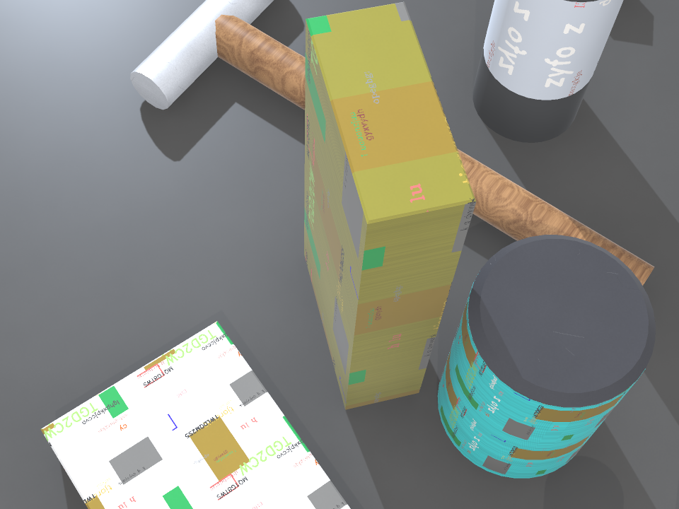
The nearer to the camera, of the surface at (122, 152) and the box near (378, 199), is the box near (378, 199).
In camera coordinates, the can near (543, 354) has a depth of 393 mm.
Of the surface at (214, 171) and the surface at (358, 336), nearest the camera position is the surface at (358, 336).
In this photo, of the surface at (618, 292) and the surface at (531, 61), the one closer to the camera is the surface at (618, 292).
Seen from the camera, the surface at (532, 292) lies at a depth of 405 mm.
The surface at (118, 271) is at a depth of 525 mm.
